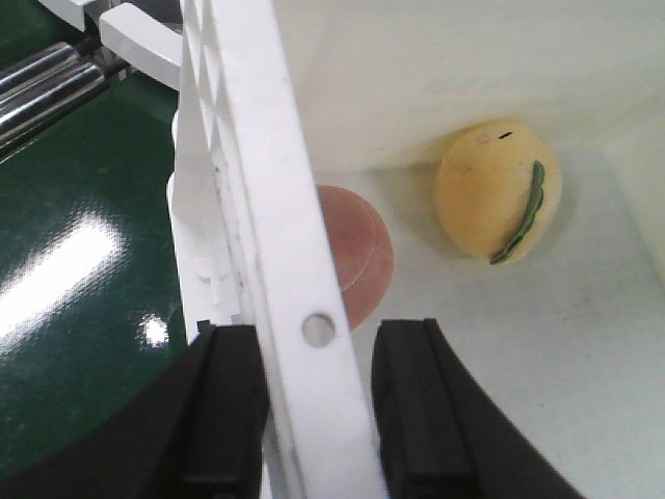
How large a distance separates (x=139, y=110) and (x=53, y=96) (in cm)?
7.3

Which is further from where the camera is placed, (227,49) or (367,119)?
(367,119)

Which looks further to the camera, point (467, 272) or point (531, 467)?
point (467, 272)

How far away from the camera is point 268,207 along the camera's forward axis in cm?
10.3

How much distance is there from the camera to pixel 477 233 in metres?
0.333

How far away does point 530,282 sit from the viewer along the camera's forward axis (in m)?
0.374

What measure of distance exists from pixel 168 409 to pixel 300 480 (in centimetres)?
2.4

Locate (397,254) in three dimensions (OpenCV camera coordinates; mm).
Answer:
(54, 20, 364)

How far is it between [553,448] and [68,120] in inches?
17.34

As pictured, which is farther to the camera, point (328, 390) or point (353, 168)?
point (353, 168)

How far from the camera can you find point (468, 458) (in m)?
0.070

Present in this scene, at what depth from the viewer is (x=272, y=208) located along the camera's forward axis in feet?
0.338

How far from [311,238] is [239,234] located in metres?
0.017

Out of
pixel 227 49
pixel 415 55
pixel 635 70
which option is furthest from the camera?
pixel 635 70

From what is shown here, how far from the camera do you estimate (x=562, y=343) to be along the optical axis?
1.189ft

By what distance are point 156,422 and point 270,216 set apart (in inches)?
1.70

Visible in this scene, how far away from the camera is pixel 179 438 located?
7.4 centimetres

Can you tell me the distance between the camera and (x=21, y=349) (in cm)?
34.4

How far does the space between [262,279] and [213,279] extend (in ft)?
0.792

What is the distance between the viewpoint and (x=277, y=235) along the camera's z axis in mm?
100

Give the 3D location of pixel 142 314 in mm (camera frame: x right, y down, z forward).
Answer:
(-127, 63, 369)

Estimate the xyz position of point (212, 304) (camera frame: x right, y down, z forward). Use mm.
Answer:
(-69, 50, 329)

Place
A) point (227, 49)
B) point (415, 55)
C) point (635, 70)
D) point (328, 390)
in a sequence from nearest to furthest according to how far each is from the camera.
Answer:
point (328, 390) < point (227, 49) < point (415, 55) < point (635, 70)
